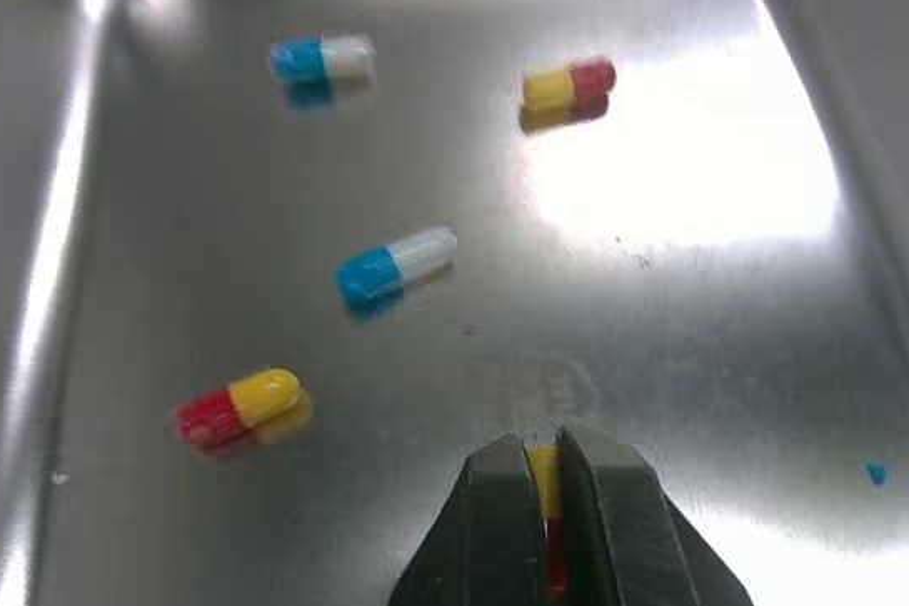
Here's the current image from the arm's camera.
Comparing the blue-white capsule near (319, 57) with the red-yellow capsule near (225, 414), the nearer to the camera is the red-yellow capsule.
Measured along its longest side, the blue-white capsule near (319, 57) is about 0.9 in.
Lengthwise, the red-yellow capsule near (225, 414) comes in at around 0.8 in.
